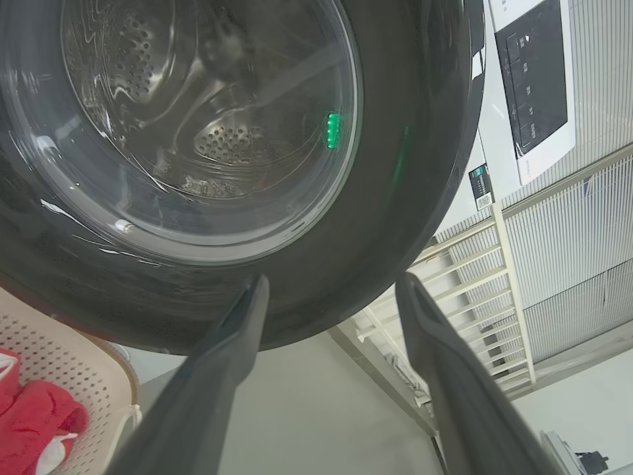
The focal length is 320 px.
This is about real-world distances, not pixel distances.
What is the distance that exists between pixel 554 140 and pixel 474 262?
65.99 inches

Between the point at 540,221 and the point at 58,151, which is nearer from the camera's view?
the point at 58,151

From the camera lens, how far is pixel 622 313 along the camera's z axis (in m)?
2.290

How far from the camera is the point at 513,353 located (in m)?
2.281

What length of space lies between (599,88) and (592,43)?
0.714 feet

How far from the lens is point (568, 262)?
196.9 centimetres

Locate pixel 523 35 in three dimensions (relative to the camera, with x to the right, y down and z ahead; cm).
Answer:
(21.7, -21.2, 32.7)

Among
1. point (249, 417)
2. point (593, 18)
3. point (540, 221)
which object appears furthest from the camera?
point (540, 221)

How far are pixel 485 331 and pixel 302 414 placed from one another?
5.509 ft

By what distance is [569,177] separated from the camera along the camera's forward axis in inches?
64.79

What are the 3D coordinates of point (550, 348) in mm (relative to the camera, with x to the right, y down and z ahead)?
(1928, 915, 2456)

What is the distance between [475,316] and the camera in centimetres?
214.6

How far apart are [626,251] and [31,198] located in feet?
9.306

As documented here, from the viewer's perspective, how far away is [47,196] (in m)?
0.327

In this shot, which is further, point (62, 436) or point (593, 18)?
point (593, 18)

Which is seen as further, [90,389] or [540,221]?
[540,221]

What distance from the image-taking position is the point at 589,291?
2132mm

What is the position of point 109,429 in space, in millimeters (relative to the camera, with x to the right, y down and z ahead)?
(-292, 271, 441)

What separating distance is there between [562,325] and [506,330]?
0.553m

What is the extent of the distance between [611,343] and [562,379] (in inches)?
19.30

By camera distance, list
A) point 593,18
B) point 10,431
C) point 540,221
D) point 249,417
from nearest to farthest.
point 10,431, point 249,417, point 593,18, point 540,221

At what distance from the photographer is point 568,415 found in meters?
2.242

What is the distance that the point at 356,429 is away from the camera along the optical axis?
56.32 inches
